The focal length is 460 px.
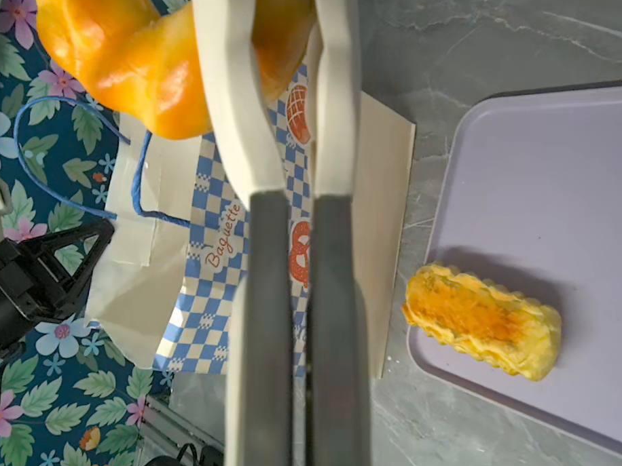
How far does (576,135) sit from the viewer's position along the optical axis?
1.379 ft

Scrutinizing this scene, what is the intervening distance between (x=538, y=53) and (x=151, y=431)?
0.801m

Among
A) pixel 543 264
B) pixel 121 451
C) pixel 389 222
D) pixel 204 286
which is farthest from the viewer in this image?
pixel 121 451

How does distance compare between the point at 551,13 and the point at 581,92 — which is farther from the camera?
the point at 551,13

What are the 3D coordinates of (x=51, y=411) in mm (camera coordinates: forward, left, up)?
(736, 436, -283)

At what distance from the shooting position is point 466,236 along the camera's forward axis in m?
0.470

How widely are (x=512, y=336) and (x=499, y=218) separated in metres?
0.121

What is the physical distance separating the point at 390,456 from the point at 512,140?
32.7 cm

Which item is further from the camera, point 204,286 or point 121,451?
point 121,451

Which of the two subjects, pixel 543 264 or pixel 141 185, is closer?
pixel 543 264

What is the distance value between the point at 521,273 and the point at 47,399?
0.738 metres

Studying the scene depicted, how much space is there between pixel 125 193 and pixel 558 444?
450mm

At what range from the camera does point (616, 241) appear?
0.378 m

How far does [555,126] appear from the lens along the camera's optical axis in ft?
1.428

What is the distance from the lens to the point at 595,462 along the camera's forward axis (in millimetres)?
354

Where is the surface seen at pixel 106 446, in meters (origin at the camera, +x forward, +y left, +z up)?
(0.800, 0.373, -0.368)

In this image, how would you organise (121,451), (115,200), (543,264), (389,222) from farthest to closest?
(121,451)
(389,222)
(115,200)
(543,264)

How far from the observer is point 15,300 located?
0.376 meters

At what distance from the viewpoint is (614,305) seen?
0.369 m

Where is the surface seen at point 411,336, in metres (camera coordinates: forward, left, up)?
(0.484, -0.107, -0.104)

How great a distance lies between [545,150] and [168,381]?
2.439ft

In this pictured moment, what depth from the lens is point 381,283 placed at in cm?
50.6

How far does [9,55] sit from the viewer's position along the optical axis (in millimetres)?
690
